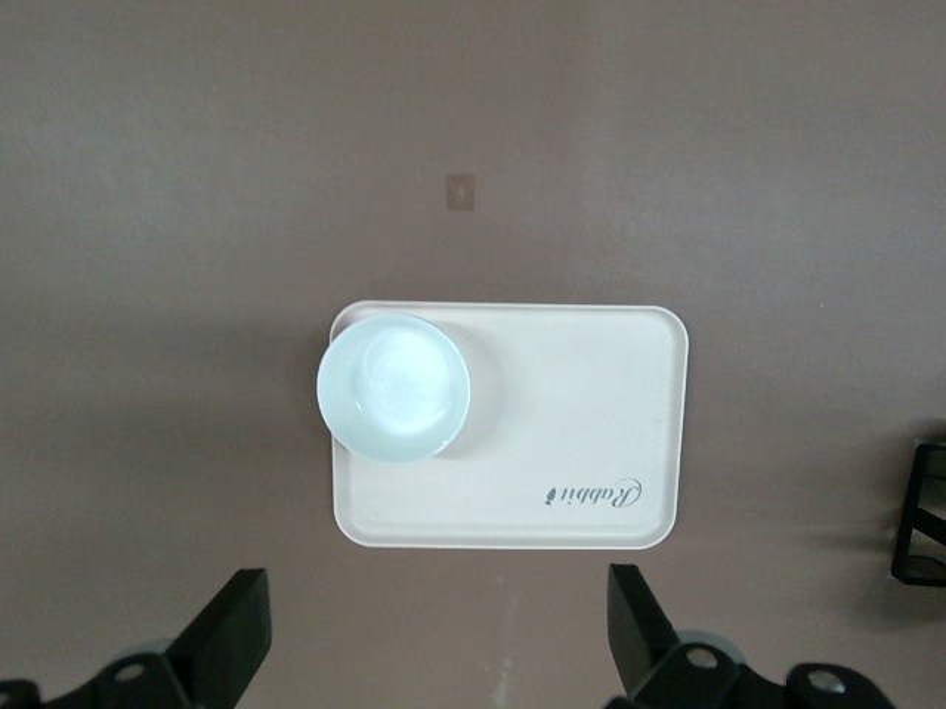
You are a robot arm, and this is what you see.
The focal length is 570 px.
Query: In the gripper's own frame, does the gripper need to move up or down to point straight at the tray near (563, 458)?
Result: down
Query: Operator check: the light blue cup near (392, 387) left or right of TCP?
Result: left
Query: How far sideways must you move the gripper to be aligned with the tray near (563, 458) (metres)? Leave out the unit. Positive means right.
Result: 0.086
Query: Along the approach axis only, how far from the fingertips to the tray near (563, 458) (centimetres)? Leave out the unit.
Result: 34.3
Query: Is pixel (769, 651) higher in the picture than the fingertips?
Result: Nope
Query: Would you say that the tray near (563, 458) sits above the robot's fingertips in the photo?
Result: Yep
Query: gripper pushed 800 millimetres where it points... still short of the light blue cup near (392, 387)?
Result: Nope
